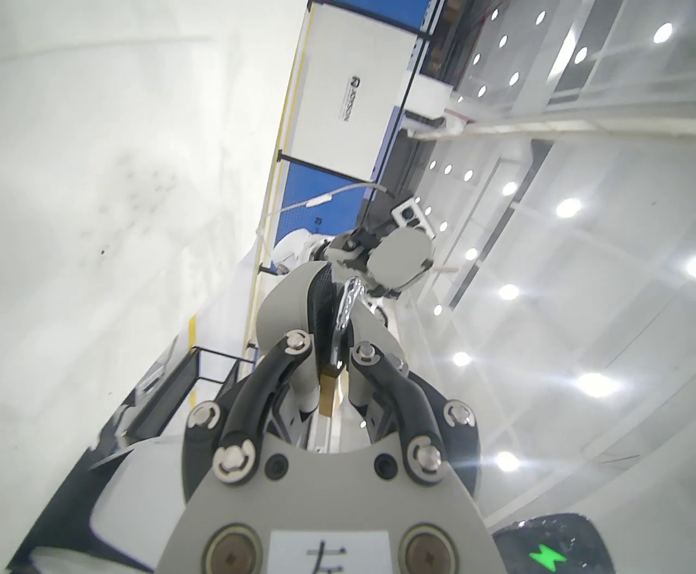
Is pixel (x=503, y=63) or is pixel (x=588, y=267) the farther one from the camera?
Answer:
pixel (x=503, y=63)
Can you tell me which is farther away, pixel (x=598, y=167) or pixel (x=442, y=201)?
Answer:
pixel (x=442, y=201)
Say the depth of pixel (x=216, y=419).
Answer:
0.07 meters
